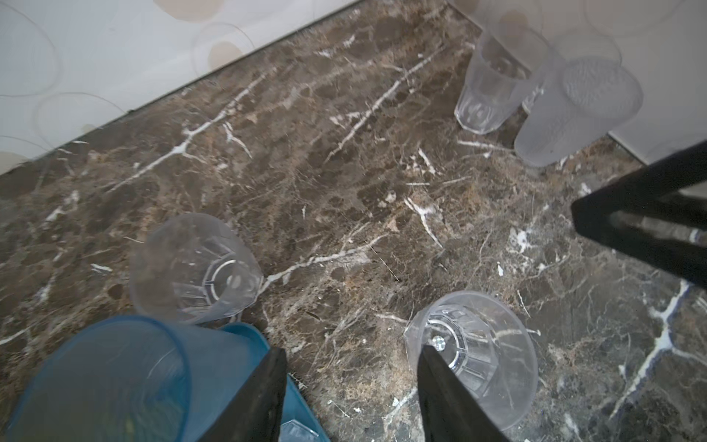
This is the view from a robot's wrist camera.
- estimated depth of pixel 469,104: 12.5 inches
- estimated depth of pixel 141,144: 13.4 inches
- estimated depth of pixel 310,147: 13.3 inches
